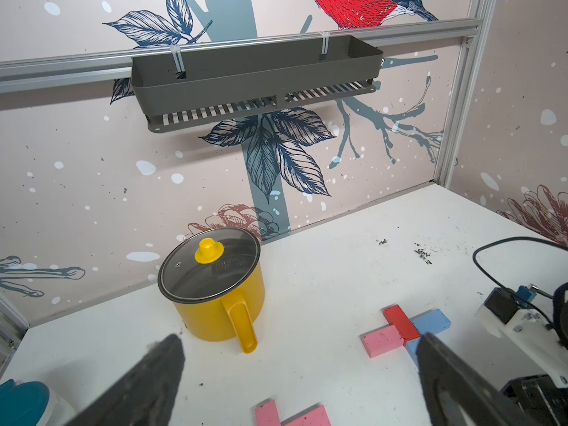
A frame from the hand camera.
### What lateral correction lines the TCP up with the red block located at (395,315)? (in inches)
6.8 in to the right

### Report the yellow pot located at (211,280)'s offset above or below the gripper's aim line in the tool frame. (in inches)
6.9 in down

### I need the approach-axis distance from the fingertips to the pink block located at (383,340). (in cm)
~19.2 cm

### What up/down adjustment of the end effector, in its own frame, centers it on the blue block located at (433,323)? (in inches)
10.1 in down

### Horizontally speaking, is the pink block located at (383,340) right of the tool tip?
yes

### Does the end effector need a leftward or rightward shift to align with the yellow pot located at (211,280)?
left

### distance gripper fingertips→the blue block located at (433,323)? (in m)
~0.407 m

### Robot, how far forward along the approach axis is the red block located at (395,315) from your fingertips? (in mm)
~234 mm

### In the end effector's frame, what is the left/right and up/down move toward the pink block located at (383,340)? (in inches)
5.5 in to the right, 10.5 in down

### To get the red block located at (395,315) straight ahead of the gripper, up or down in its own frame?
down

